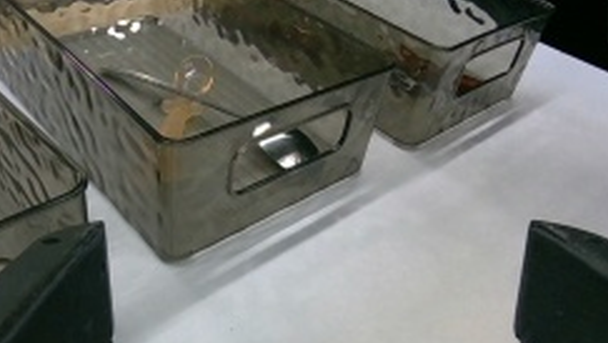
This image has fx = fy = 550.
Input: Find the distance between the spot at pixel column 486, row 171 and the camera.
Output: around 38 centimeters
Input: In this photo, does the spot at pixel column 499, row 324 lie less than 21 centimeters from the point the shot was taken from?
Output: nope
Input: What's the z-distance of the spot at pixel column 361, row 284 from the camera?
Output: around 28 centimeters
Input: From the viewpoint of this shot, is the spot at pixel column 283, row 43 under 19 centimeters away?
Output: nope
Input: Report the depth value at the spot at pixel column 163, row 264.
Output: around 27 centimeters
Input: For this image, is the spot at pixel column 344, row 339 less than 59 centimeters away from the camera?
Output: yep
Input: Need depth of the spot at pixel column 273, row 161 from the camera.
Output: around 34 centimeters
